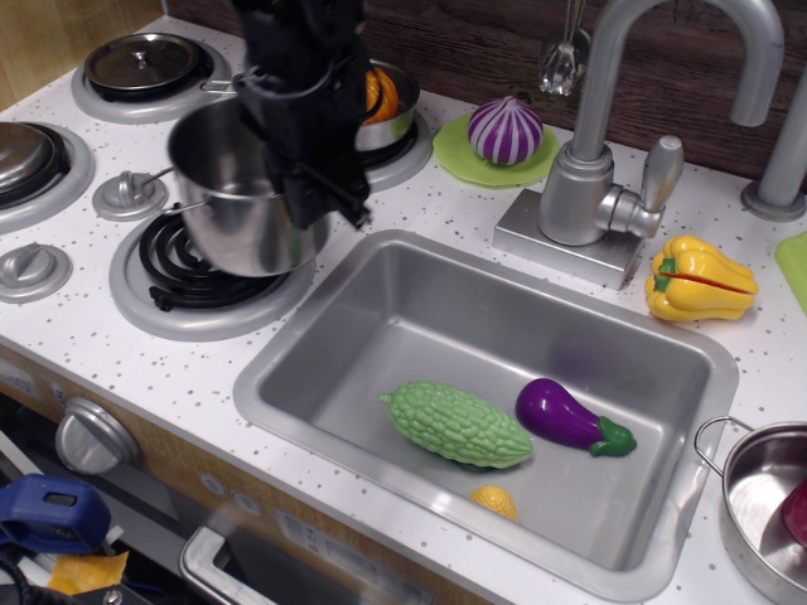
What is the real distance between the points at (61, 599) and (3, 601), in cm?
1.9
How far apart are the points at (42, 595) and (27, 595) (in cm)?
0.5
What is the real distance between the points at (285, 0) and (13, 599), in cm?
22.9
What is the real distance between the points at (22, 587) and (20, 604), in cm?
0.6
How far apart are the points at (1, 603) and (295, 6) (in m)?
0.234
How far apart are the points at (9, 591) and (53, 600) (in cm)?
1.6
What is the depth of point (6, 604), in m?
0.261
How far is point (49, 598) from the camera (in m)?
0.263
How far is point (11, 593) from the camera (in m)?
0.264
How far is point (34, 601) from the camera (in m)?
0.262
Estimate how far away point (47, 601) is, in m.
0.262
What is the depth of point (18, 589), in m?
0.265
